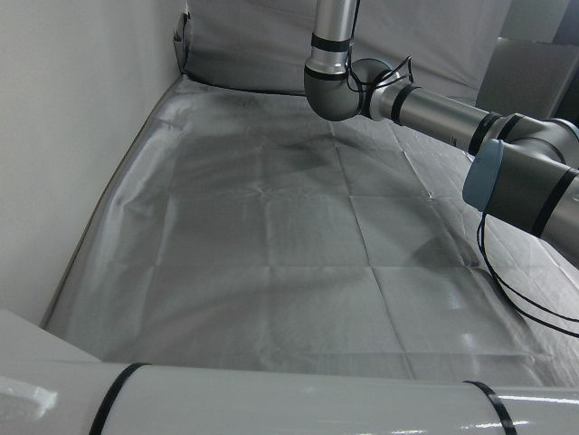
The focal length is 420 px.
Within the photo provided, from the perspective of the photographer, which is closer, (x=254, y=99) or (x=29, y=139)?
(x=29, y=139)

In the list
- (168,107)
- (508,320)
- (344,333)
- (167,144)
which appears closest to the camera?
(344,333)

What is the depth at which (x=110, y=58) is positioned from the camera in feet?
2.32

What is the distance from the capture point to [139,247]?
0.68 metres

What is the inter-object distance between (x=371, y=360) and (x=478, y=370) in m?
0.15

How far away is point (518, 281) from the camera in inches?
28.79

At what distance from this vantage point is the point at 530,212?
63.0cm

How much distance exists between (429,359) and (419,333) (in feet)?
0.14

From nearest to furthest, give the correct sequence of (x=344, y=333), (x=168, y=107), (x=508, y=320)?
(x=344, y=333) → (x=508, y=320) → (x=168, y=107)

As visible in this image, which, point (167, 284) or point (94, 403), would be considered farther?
point (167, 284)

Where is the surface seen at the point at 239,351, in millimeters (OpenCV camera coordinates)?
(-70, 181, 564)

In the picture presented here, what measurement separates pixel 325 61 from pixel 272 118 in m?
0.33

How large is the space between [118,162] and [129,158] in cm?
4.5

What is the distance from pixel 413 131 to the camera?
3.814ft

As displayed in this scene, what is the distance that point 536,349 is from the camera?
62.1 centimetres

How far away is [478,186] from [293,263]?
325 millimetres

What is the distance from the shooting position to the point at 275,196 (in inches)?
33.61

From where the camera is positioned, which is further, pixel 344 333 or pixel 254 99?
pixel 254 99

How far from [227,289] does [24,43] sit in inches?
16.04

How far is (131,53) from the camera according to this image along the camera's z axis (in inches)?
31.60

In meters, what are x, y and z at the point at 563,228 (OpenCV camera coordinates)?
(0.395, 0.017, 0.605)

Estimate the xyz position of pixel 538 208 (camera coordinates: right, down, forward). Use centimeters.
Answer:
(36.9, -1.2, 62.1)

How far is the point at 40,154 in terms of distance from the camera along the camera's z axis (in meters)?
0.52
